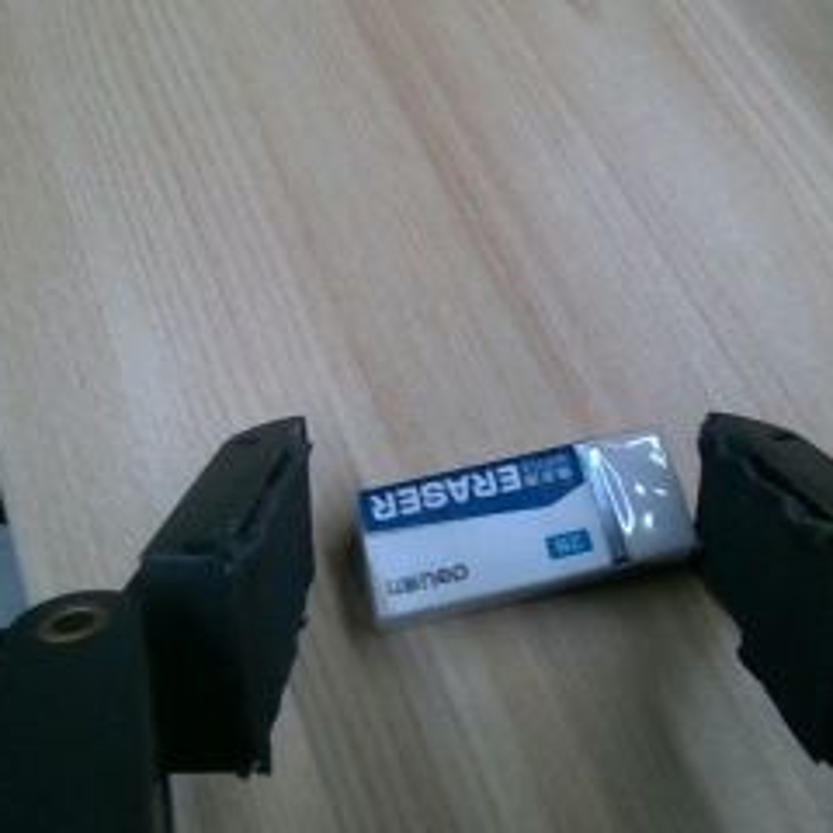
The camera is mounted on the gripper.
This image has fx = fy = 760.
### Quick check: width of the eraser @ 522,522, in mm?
Approx. 18 mm.

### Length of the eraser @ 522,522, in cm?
Approx. 4.3 cm.

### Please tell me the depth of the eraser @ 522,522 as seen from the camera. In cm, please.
Approx. 9.9 cm.

